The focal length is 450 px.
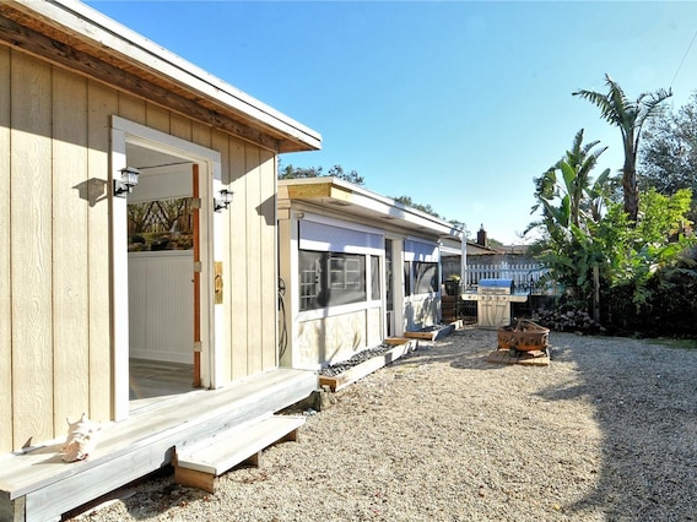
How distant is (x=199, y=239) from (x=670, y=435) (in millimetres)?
4583

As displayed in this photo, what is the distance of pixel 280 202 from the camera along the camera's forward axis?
591 cm

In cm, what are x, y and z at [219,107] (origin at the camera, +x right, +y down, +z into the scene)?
(-112, -134, 393)

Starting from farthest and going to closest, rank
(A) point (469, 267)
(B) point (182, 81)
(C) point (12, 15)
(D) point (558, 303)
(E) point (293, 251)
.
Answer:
1. (A) point (469, 267)
2. (D) point (558, 303)
3. (E) point (293, 251)
4. (B) point (182, 81)
5. (C) point (12, 15)

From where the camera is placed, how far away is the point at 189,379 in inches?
186

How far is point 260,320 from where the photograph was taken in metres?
4.76

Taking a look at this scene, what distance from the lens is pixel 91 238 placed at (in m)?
3.08

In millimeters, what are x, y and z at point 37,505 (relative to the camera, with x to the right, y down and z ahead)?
(-1545, 1218, 2287)

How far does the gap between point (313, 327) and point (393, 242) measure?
11.5 ft

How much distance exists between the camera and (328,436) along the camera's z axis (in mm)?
4104

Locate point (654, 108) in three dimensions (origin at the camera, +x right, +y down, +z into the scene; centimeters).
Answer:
(732, -365, 1040)

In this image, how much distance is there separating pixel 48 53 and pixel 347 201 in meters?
3.86

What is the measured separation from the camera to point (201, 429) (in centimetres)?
334

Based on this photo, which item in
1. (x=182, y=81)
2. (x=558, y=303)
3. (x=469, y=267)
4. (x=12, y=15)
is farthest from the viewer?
(x=469, y=267)

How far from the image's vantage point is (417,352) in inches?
325

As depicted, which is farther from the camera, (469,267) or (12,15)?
(469,267)

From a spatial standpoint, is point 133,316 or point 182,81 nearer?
point 182,81

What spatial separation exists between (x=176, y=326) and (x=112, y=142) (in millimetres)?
3068

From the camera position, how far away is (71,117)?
2.98 meters

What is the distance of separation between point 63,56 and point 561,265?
9.90 meters

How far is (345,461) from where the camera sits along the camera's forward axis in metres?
3.52

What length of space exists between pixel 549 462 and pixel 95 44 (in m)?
4.24

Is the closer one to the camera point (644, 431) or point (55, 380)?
point (55, 380)
